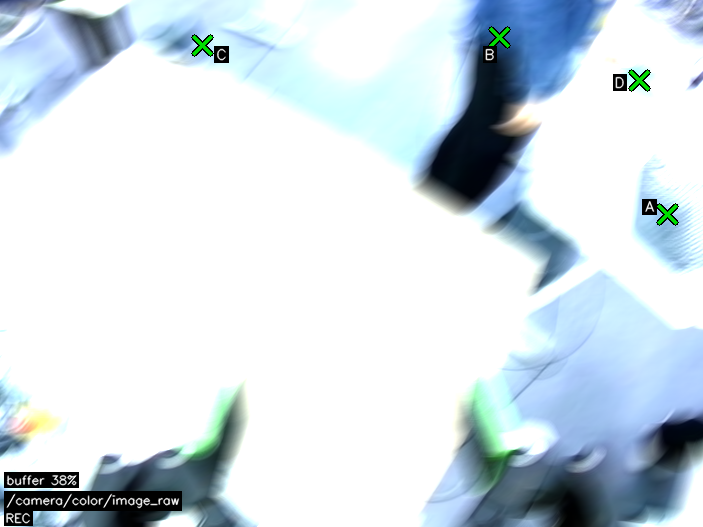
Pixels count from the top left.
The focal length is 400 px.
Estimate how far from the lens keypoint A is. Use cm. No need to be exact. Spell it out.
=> eighty-six centimetres
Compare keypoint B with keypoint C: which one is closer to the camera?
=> keypoint B
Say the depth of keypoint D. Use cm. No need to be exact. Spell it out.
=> one hundred six centimetres
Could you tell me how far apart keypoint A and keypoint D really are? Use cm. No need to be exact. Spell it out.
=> sixty centimetres
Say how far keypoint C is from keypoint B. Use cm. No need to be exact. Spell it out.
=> two hundred seven centimetres
